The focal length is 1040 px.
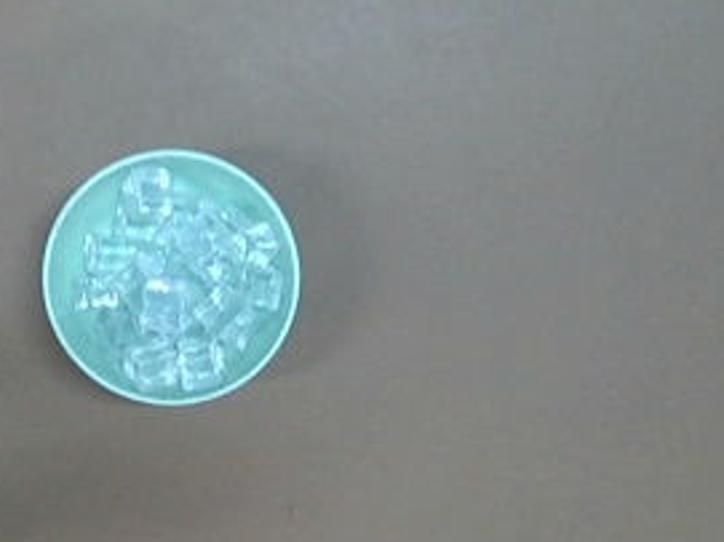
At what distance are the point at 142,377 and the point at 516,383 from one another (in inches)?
8.64

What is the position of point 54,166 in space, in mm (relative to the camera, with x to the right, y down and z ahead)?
(-172, -59, 566)

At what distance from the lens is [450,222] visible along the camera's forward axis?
605mm

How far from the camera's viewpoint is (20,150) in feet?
1.842

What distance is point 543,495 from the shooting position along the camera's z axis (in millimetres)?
633

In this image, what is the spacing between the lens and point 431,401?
0.615 m

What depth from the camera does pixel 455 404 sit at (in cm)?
61.8

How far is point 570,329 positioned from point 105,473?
0.283 metres

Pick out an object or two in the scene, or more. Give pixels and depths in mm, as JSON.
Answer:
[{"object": "ice", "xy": [174, 292], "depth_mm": 549}]

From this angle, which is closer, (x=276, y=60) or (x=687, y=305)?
(x=276, y=60)

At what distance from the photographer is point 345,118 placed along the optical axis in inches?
23.20

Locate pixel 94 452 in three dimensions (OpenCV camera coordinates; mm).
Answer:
(-156, 106, 587)

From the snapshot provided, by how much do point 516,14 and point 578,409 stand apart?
23.0cm

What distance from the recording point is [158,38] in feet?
1.862

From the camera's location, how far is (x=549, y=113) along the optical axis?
607mm

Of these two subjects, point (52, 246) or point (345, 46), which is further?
point (345, 46)

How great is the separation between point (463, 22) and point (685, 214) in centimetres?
16.9
